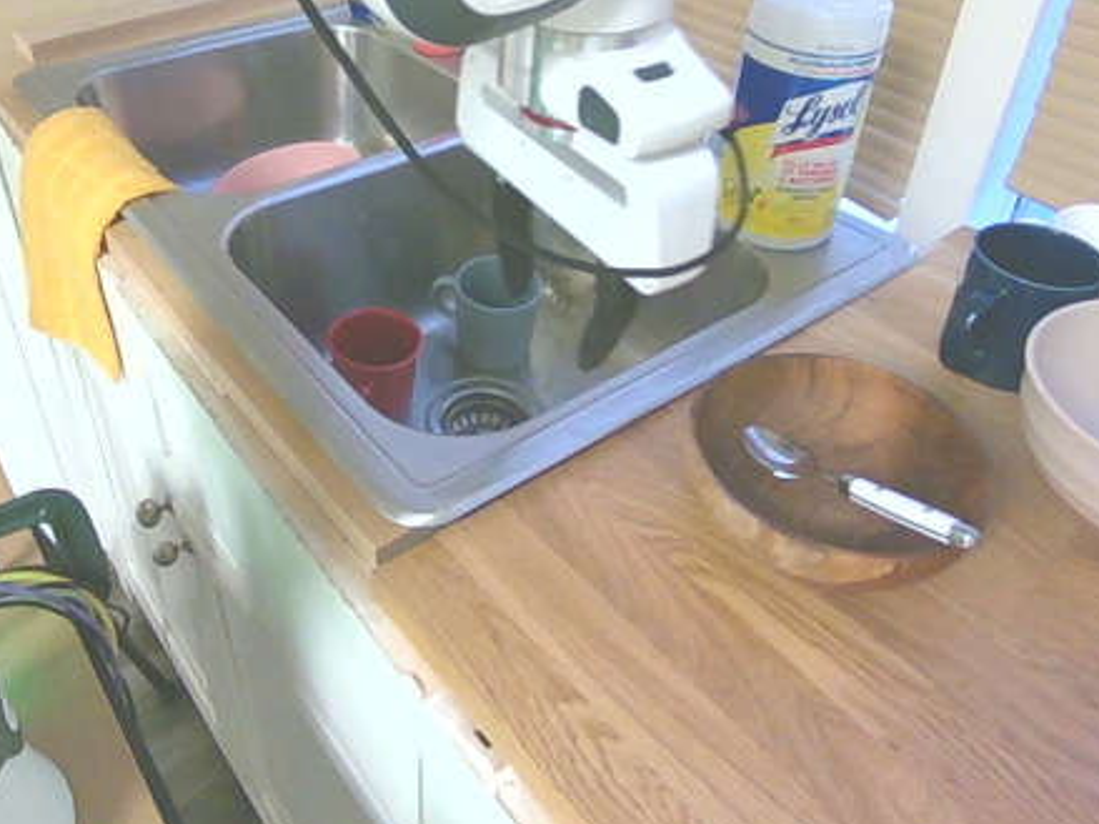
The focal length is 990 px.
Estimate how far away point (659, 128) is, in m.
0.451
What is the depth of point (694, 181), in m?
0.471
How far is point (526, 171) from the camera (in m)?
0.572
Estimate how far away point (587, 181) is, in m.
0.521
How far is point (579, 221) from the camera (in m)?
0.539
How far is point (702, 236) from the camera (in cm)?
48.7
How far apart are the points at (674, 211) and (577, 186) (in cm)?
7.4
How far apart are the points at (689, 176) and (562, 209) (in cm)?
9.6
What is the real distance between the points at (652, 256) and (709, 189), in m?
0.042
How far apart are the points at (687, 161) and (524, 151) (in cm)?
12.1
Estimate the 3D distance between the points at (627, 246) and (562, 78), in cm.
9.2
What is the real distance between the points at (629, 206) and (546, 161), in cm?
7.2
